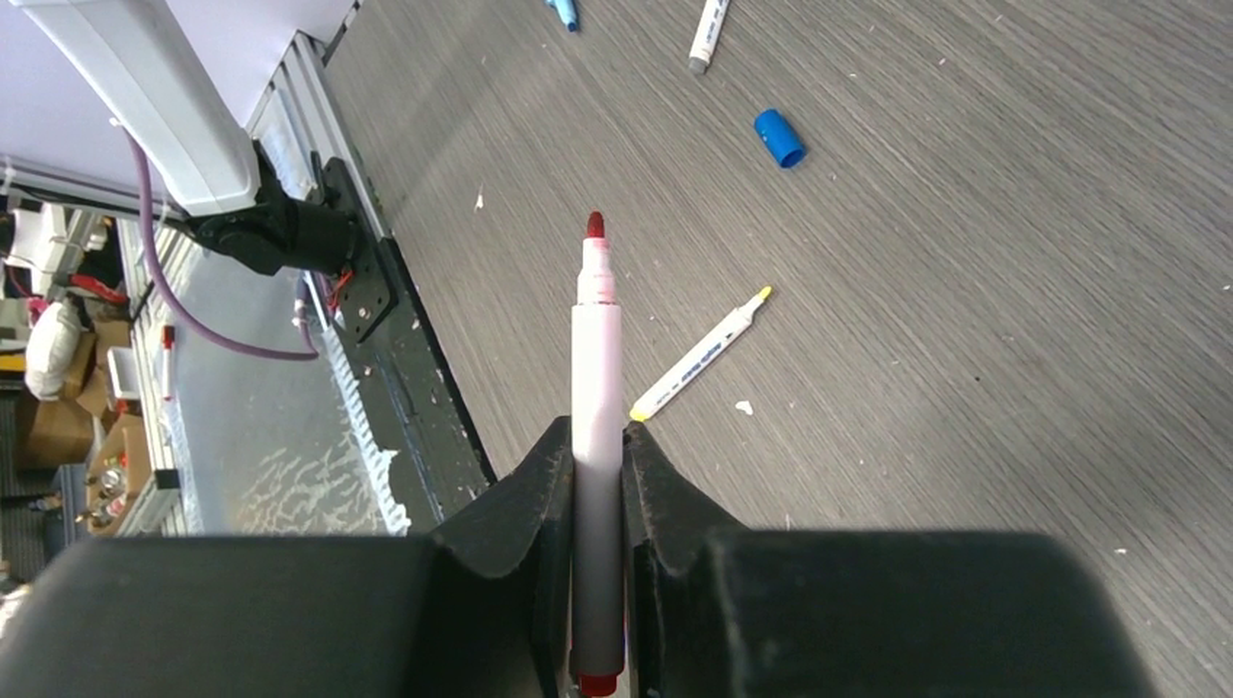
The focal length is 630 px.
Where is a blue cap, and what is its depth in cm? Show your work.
Pixel: (780, 138)
Edges: (761, 112), (797, 163)
Apparent span = √((797 − 761)² + (163 − 112)²) = 62 px
Real span ≈ 3.5 cm
Distance = focal length × real span ÷ apparent span = 630 × 3.5 ÷ 62 = 35.6 cm
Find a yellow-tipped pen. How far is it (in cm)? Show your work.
Pixel: (698, 356)
Edges: (632, 420), (771, 290)
Apparent span = √((771 − 632)² + (420 − 290)²) = 190 px
Real span ≈ 11.3 cm
Distance = focal length × real span ÷ apparent span = 630 × 11.3 ÷ 190 = 37.5 cm
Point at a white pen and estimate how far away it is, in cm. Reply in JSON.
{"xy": [593, 349], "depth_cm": 11.2}
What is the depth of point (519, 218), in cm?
47.3
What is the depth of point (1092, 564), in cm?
25.2
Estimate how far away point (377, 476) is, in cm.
55.0
